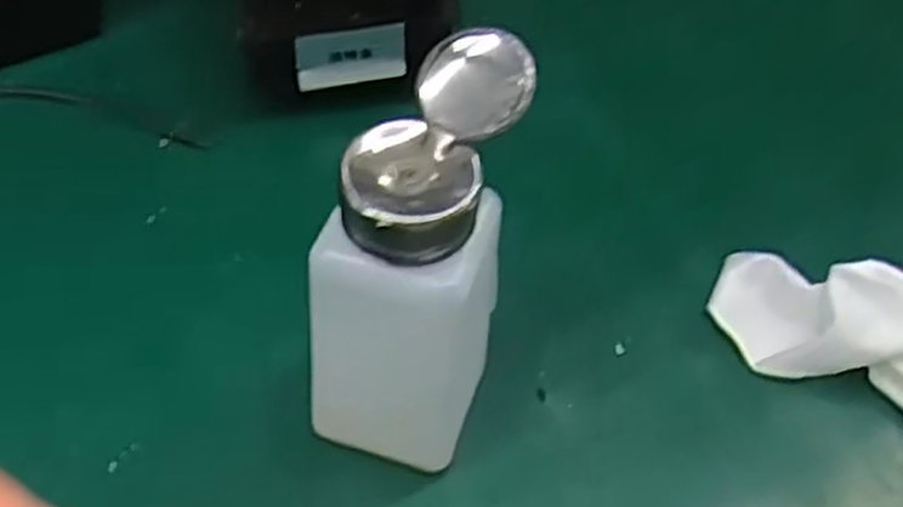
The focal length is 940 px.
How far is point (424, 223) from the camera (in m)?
0.28
